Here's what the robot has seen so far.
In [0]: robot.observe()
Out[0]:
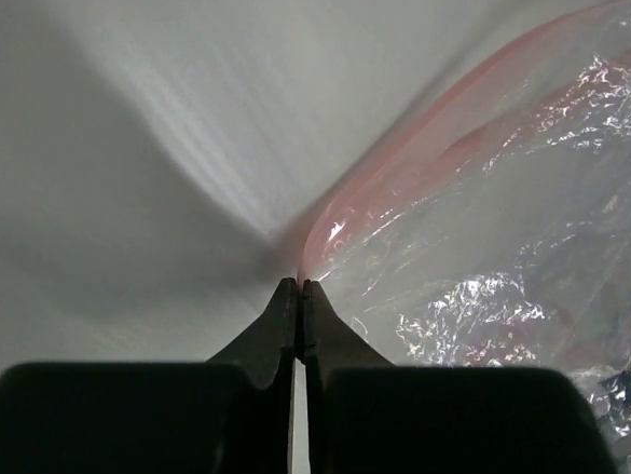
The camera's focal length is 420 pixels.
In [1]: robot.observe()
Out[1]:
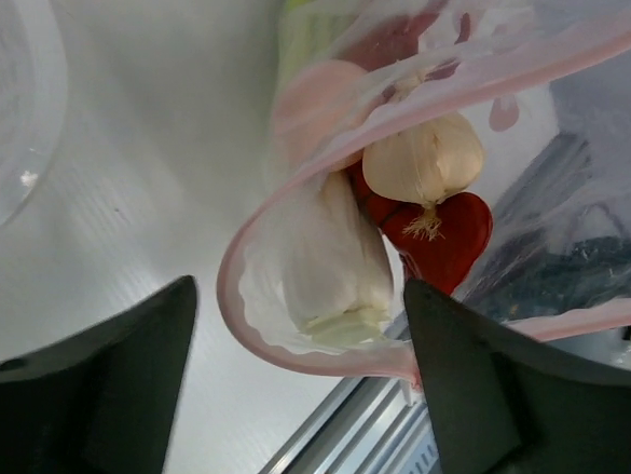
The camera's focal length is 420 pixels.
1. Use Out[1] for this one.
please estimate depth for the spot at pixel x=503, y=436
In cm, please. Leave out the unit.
7.8
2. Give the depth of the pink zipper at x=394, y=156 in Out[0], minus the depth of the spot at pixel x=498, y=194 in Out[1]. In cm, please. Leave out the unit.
-35.8
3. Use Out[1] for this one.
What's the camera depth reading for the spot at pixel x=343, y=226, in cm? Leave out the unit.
17.5
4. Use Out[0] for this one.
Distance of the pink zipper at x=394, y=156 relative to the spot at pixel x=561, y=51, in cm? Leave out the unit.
8.7
